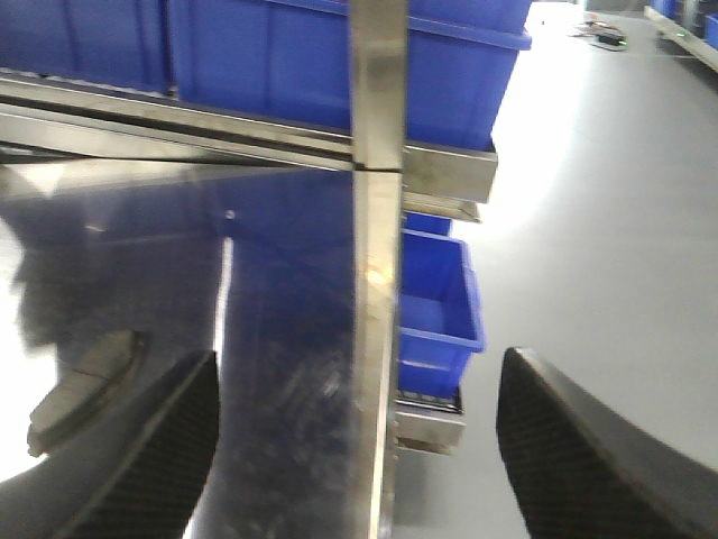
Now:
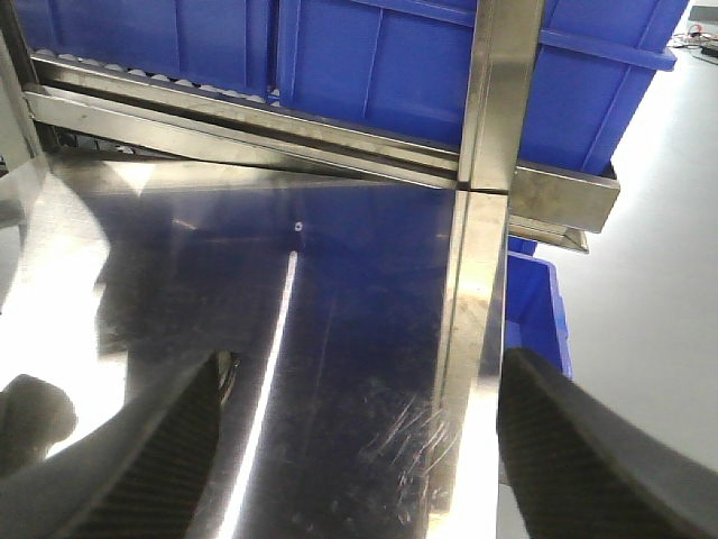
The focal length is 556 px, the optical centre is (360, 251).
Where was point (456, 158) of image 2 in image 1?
[350, 142]
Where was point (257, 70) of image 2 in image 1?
[153, 66]
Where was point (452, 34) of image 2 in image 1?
[334, 24]
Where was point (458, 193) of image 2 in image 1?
[356, 174]
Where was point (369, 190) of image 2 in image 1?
[274, 176]
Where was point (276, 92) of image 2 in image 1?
[174, 87]
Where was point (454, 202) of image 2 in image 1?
[354, 182]
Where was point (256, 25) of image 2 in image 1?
[148, 22]
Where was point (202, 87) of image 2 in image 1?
[99, 85]
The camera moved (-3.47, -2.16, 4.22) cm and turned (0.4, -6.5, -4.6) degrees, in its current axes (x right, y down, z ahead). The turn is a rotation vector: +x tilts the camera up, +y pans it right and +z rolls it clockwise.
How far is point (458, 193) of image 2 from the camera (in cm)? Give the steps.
In image 1: (356, 174)
Lens distortion: small
Without the rotation = (356, 174) rotated by (-0.4, 6.5, 4.6) degrees = (425, 180)
Parallax in x = 425 - 458 = -33 px
Pixels from centre = 425 - 360 = 65 px
Depth = (focal length * move right - pixels from centre * move ahead) / parallax = (556 * (-3.47) - 65 * 4.22) / (-33) = (-1929.32 - 274.3) / (-33) = -2203.62 / (-33) = 66.8 cm
